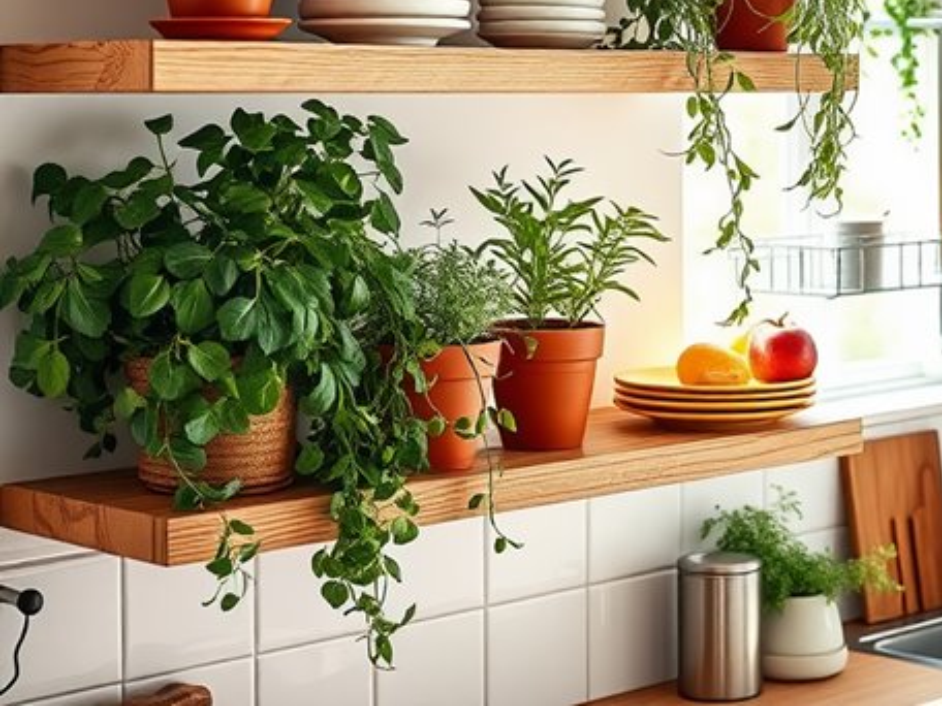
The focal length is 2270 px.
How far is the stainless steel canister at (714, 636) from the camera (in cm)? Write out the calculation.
Edge pixels: (719, 550), (719, 702)
True span ~ 20.7 cm
Apparent span = 702 - 550 = 152 px
Depth = focal length * true span / apparent span = 2270 * 20.7 / 152 = 309.1 cm
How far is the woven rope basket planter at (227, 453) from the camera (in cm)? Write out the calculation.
Edge pixels: (138, 454), (295, 453)
True span ~ 16.7 cm
Apparent span = sqrt((295 - 138)**2 + (454 - 453)**2) = 157 px
Depth = focal length * true span / apparent span = 2270 * 16.7 / 157 = 241.5 cm
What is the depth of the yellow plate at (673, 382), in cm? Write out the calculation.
Edge pixels: (614, 379), (816, 379)
True span ~ 26.5 cm
Apparent span = 816 - 614 = 202 px
Depth = focal length * true span / apparent span = 2270 * 26.5 / 202 = 297.8 cm
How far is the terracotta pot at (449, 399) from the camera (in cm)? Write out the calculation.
Edge pixels: (460, 345), (437, 474)
True span ~ 15.0 cm
Apparent span = sqrt((460 - 437)**2 + (474 - 345)**2) = 131 px
Depth = focal length * true span / apparent span = 2270 * 15.0 / 131 = 259.9 cm
